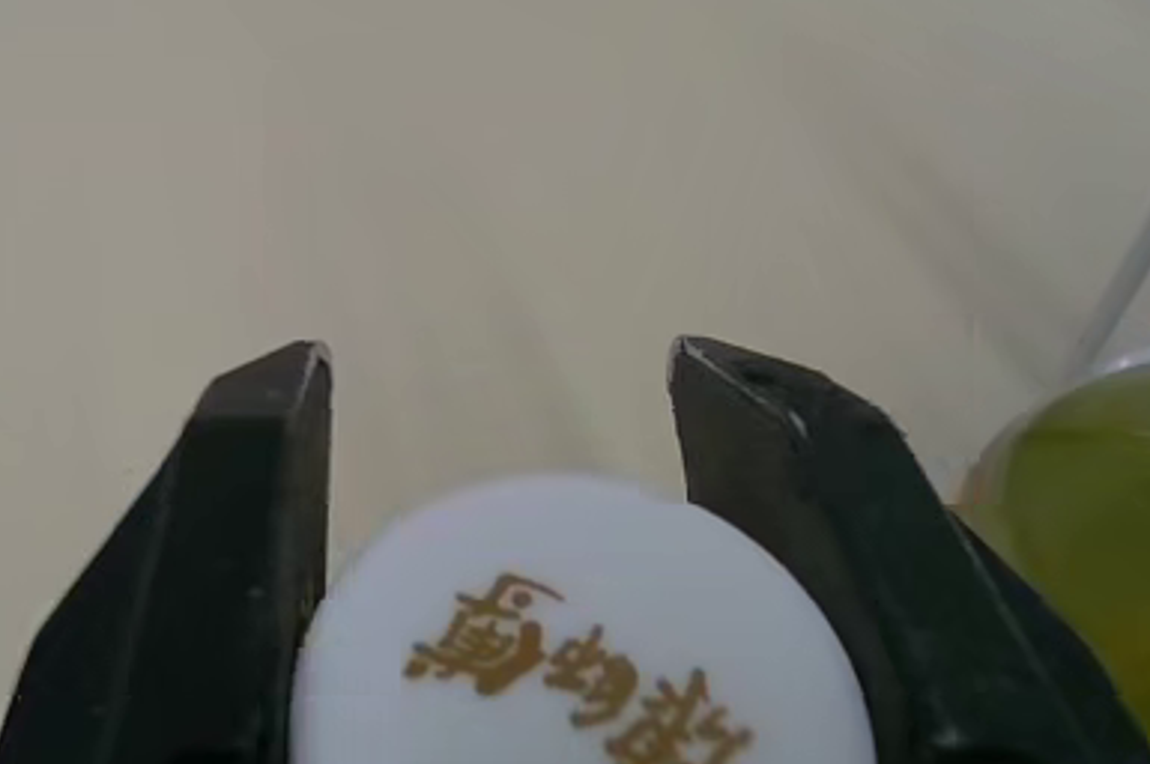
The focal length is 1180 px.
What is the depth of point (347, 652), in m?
0.066
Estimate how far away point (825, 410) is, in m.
0.080
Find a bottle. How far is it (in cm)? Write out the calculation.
Pixel: (583, 756)
Opposite edges: (291, 729), (867, 729)
Span in pixels = 867 - 291 = 576 px
Physical span ≈ 3.1 cm
Distance from the camera = focal length * physical span / span in pixels = 1180 * 3.1 / 576 = 6.4 cm
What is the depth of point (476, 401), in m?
0.266
